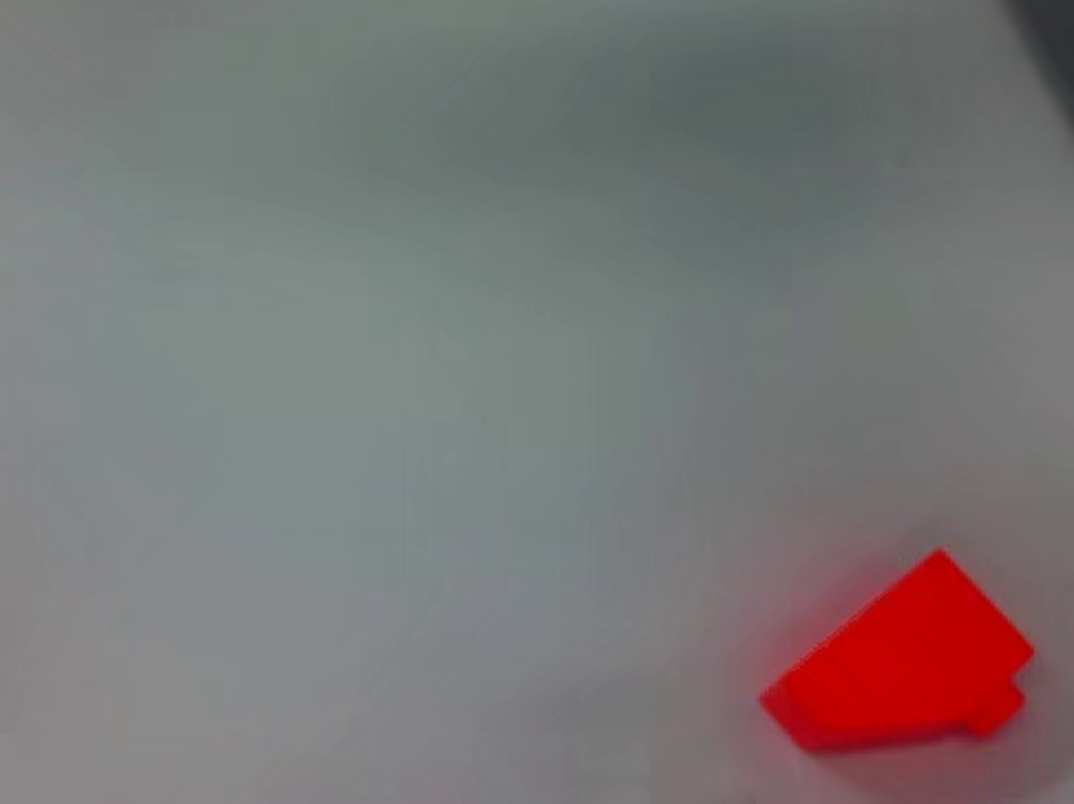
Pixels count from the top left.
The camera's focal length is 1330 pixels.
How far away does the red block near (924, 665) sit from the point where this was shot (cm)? 19.9 cm.
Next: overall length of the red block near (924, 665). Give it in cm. 3.1 cm.
